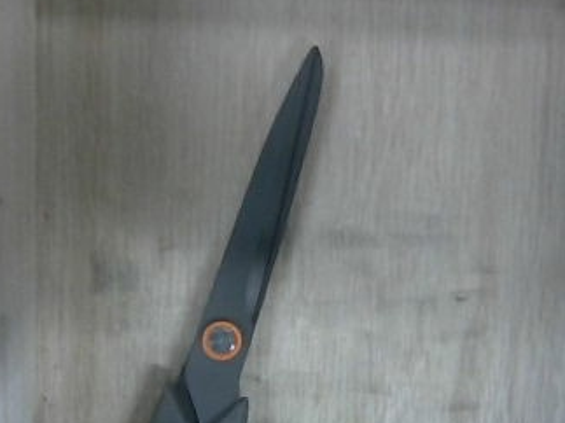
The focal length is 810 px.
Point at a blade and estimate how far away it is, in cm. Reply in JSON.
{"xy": [238, 289], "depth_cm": 21.5}
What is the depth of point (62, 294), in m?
0.217
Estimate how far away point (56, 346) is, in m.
0.218
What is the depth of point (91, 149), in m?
0.214
